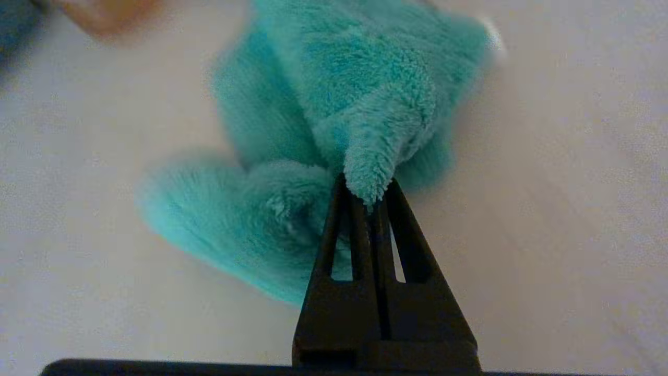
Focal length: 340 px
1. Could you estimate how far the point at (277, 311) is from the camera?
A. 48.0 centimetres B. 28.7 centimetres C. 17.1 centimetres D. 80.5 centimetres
C
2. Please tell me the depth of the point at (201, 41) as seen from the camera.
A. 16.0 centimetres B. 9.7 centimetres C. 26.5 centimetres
C
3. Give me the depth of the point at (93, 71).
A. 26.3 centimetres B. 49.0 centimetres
A
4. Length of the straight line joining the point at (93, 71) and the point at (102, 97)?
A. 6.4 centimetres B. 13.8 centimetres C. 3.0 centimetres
C
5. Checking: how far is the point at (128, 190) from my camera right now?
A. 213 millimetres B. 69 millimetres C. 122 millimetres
A
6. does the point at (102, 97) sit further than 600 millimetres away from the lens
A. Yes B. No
B
